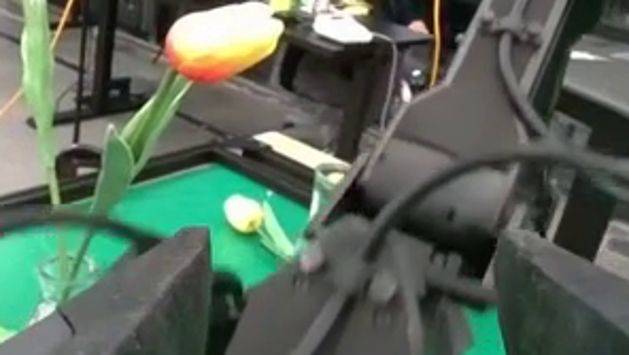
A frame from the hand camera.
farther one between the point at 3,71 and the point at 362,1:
the point at 3,71
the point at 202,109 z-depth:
11.3ft
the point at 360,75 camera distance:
7.6ft
